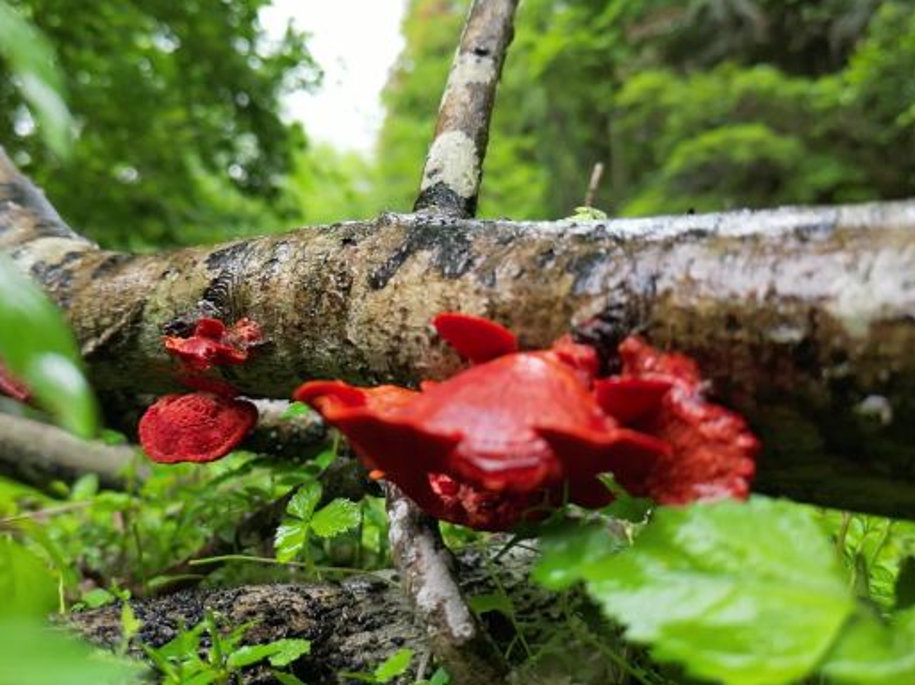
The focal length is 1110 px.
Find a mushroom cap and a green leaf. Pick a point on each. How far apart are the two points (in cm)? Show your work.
Mushroom cap: at (541, 429), depth: about 20.7 cm
Green leaf: at (24, 332), depth: about 15.6 cm
Difference across the image: about 8.2 cm
Depth difference = 20.7 - 15.6 = 5.1 cm
Total distance = sqrt(difference across the image^2 + depth difference^2) = sqrt(8.2^2 + 5.1^2) = 9.7 cm
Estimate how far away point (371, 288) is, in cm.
30.1
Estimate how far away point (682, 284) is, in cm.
24.3
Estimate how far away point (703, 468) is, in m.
0.226
